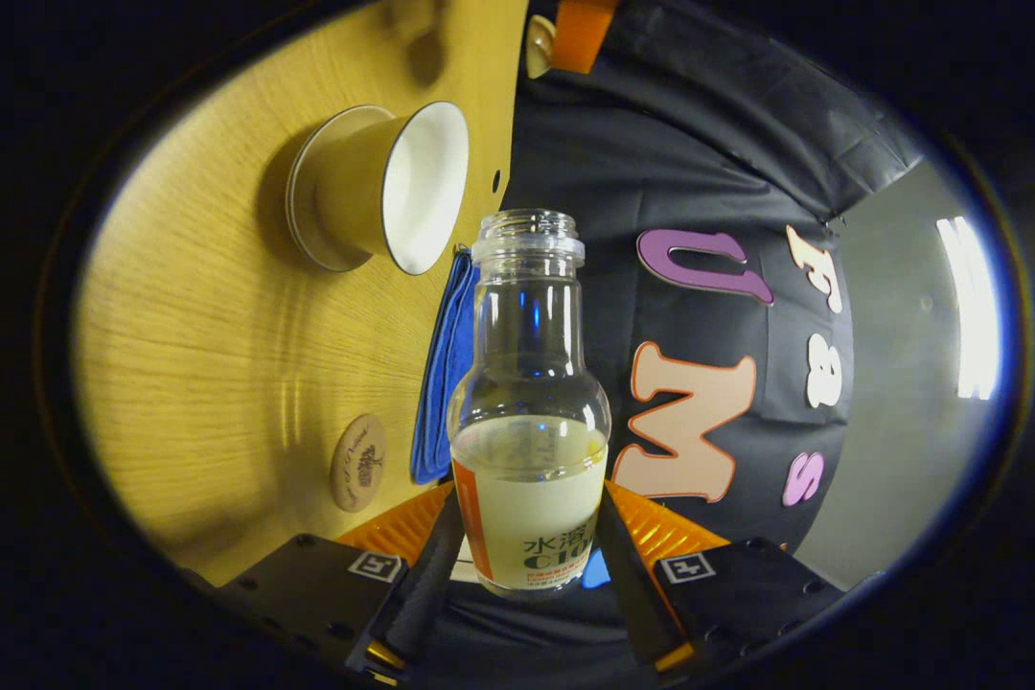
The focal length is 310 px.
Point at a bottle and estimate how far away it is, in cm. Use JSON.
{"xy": [529, 420], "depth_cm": 9.2}
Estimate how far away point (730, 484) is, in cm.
55.5
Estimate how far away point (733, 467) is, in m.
0.56
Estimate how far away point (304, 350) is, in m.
0.13
